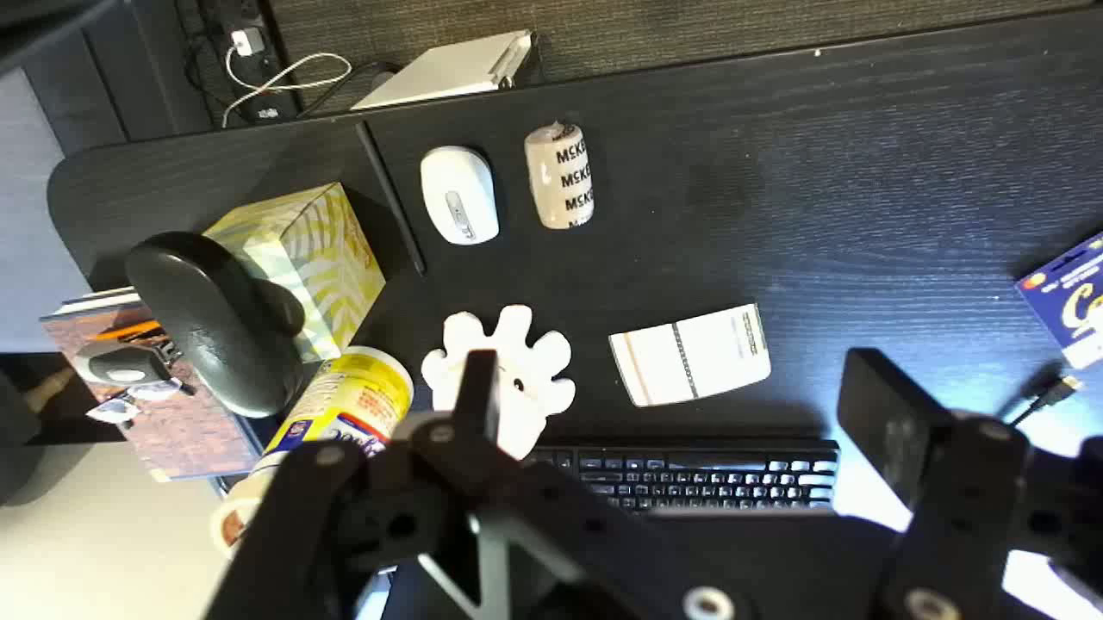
Could you estimate how far the striped white card is from the camera (inches)? Use a full sentence.
=> The camera is separated from the striped white card by 25.8 in.
From the packet at column 1074, row 296, how far is the striped white card at column 690, row 355 (inches)? Use a full sentence.
=> As the crow flies, the packet to the striped white card is 14.0 in.
please estimate depth for the packet
Measure in inches. Use a full sentence.
=> Along the camera's viewing axis, the packet is 23.3 in out.
Guess the length of the striped white card. Measure in inches. Use a full sentence.
=> At full length, the striped white card measures close to 6.0 in.
